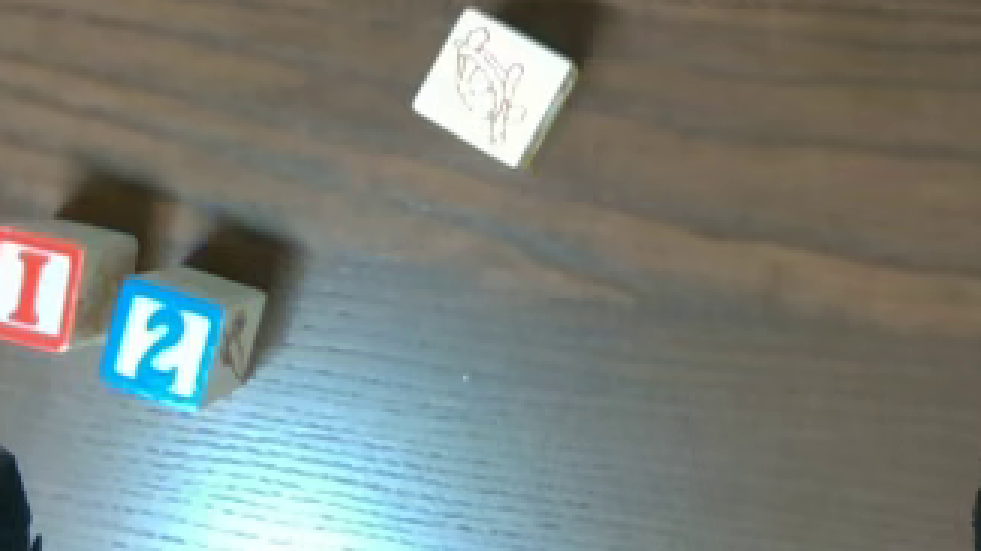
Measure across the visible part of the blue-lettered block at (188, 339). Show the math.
True span ≈ 3.8 cm
Endpoints: (113, 321), (250, 355)
Span in pixels = sqrt((250 - 113)^2 + (355 - 321)^2) = 141 px
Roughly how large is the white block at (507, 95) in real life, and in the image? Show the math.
True span ≈ 3.1 cm
Endpoints: (441, 58), (551, 120)
Span in pixels = sqrt((551 - 441)^2 + (120 - 58)^2) = 126 px
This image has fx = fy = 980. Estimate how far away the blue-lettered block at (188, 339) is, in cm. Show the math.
Distance = focal length * true span / span in pixels = 980 * 3.8 / 141 = 26.4 cm
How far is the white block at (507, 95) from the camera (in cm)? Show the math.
Distance = focal length * true span / span in pixels = 980 * 3.1 / 126 = 24.1 cm
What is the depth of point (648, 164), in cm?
26.5
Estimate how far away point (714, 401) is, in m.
0.262
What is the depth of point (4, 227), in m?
0.264
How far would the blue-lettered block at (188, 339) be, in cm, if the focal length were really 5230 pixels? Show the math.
Distance = focal length * true span / span in pixels = 5230 * 3.8 / 141 = 141.0 cm
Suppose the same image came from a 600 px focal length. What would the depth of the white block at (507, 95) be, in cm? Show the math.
Distance = focal length * true span / span in pixels = 600 * 3.1 / 126 = 14.8 cm
